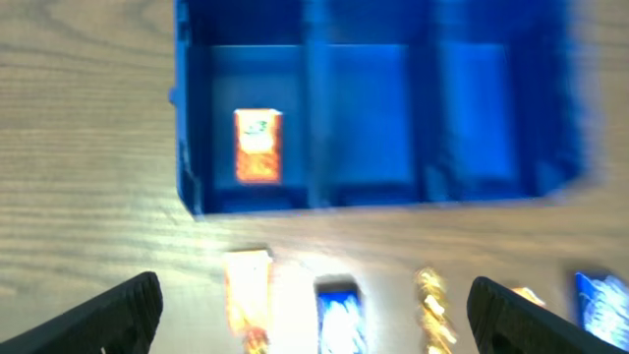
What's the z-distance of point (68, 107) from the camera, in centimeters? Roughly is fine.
28 cm
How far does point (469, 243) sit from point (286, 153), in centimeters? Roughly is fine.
20 cm
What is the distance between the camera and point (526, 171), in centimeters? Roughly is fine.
28 cm
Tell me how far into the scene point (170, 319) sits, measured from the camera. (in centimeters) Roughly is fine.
28 cm
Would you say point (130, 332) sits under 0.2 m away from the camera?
yep
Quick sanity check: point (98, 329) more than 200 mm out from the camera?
nope
